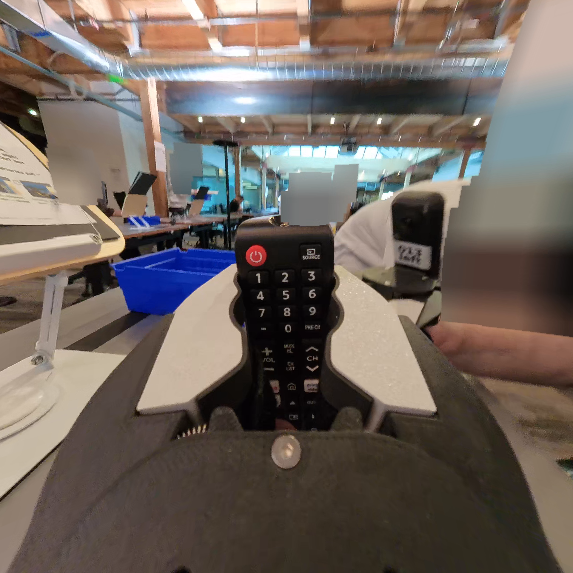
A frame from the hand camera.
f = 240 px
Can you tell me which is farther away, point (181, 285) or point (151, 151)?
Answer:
Point (151, 151)
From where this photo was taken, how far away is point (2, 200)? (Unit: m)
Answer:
0.24 m
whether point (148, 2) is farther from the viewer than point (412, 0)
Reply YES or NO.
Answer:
YES
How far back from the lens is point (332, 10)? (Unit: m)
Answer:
3.12 m
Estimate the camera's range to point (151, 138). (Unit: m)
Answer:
3.91 m
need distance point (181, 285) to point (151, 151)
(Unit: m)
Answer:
4.63 m
